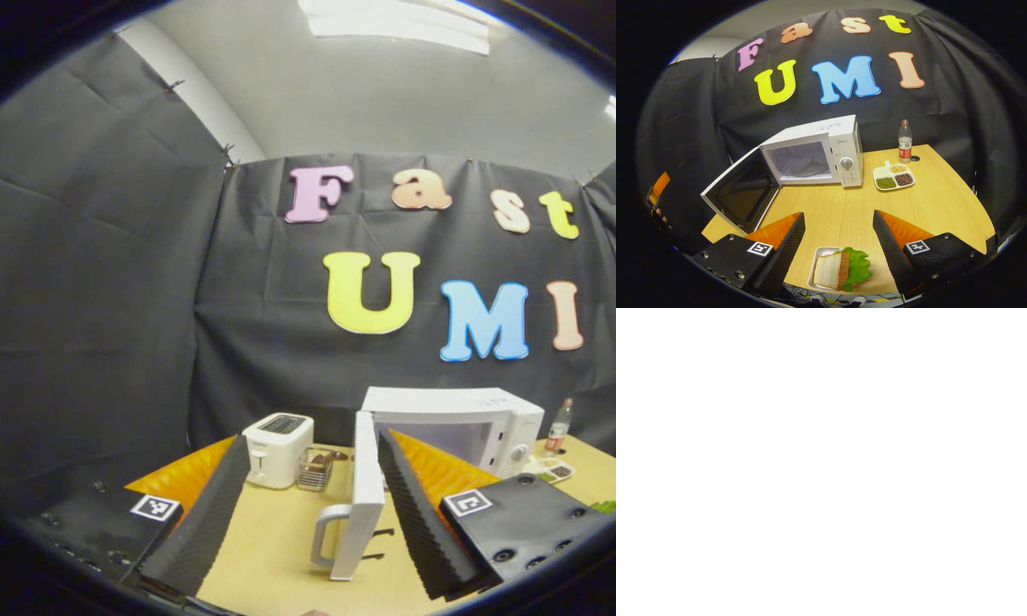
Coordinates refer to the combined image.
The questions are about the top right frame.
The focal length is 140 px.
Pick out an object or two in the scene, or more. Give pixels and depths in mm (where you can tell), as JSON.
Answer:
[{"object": "bottle", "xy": [905, 141], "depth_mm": 510}, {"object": "door", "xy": [744, 192], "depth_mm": 405}, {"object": "microwave", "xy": [814, 152]}]

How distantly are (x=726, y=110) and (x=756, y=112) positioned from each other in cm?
35.4

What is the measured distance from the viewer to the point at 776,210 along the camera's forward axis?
1.549 feet

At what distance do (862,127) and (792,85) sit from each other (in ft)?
1.677

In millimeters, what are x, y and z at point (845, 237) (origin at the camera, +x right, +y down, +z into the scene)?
(59, 259, 304)

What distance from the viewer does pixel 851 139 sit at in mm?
420

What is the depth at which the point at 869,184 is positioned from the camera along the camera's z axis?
49.8 cm

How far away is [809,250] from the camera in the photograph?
0.283 meters

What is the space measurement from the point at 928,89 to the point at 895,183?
67.2 centimetres

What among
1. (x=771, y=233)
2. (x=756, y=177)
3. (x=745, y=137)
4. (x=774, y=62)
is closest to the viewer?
(x=771, y=233)

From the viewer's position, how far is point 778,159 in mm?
622

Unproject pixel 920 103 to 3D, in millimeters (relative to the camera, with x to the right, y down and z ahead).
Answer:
(562, -343, 586)

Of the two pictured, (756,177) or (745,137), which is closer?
(756,177)

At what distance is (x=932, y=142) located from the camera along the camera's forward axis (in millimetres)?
637

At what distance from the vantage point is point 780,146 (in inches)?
19.91

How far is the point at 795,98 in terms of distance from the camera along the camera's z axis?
2.497 feet

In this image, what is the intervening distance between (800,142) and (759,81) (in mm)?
688
